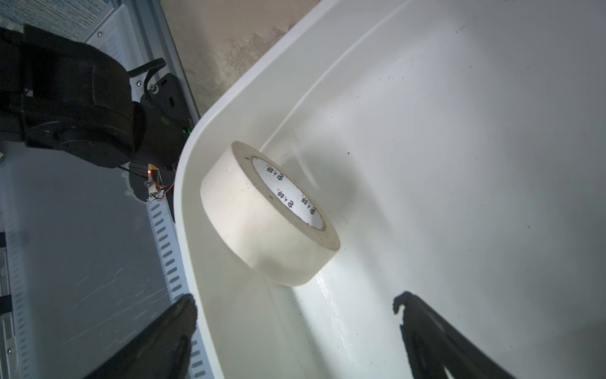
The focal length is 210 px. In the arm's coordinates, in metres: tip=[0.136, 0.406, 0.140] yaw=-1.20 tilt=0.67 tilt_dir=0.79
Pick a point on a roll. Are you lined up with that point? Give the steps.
Roll: pixel (268, 220)
Where the gripper would land if lowered straight down: (339, 260)
Gap right in the picture ≈ -0.026 m
Gap up in the picture ≈ 0.037 m
Picture right, in the arm's axes = (cos(yaw), sin(yaw)) = (cos(-1.20), sin(-1.20)) = (0.362, -0.932)
Picture up, in the arm's axes = (-sin(yaw), cos(yaw)) = (0.932, 0.362)
Move = gap right * picture right + gap up * picture up = -0.026 * (0.362, -0.932) + 0.037 * (0.932, 0.362) = (0.025, 0.038) m
Target = tip + move = (0.136, 0.406) + (0.025, 0.038) = (0.161, 0.444) m
Distance to move = sqrt(0.025^2 + 0.038^2) = 0.045 m
Lined up (within 0.02 m)? 0.045 >= 0.02, so no
